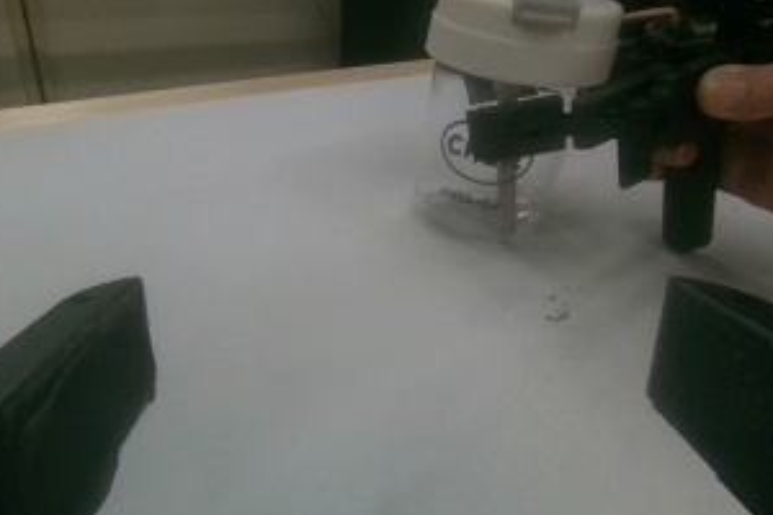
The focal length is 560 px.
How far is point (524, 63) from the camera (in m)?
0.22
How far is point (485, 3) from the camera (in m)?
0.22
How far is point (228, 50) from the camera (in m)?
1.60
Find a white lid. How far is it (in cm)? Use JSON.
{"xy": [519, 32], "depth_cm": 21.8}
